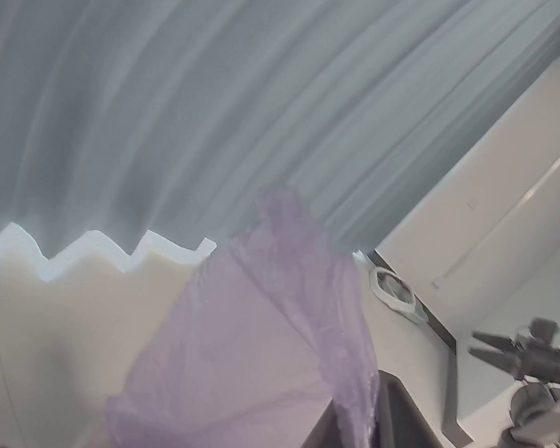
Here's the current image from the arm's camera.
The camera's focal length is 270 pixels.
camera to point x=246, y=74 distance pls Approx. 54.2 cm.
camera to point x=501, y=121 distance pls Approx. 149.8 cm.
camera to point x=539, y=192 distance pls Approx. 132.4 cm.
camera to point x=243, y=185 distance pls Approx. 80.7 cm.
